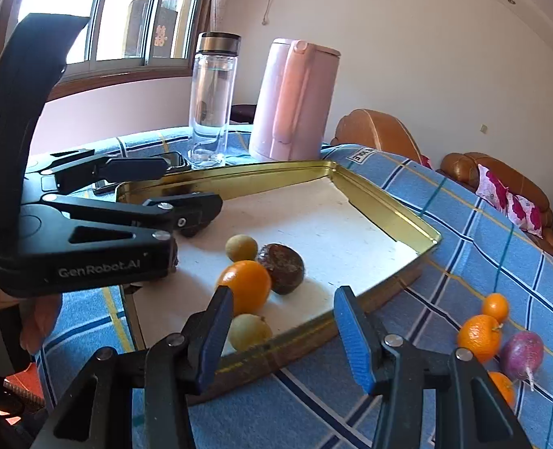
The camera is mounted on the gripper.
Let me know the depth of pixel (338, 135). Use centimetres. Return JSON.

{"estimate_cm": 191.9}

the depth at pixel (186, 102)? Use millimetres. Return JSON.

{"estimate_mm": 1799}

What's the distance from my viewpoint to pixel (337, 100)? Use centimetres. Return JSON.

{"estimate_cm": 214.7}

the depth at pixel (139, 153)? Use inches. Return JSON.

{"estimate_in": 14.4}

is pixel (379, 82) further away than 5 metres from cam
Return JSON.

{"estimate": false}

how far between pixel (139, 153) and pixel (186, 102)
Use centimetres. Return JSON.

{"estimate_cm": 176.2}

